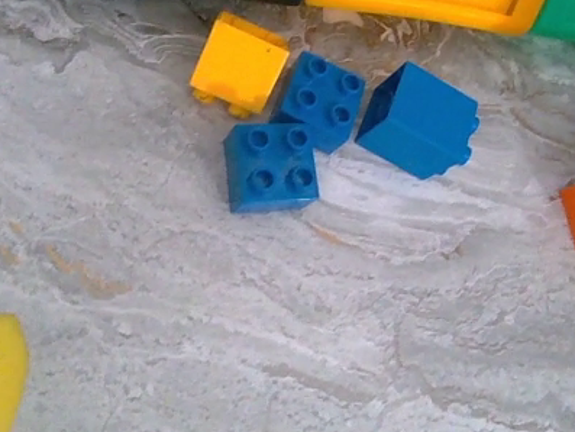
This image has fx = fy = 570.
Operator: In a horizontally flipped print of this photo, which half, right or left, should you tell a friend to check for the blue lego seen at (419,123)?
Robot: left
Operator: If the blue brick seen at (323,94) got shoved away from the blue lego seen at (419,123), would it move to the right from the camera's view?
Robot: no
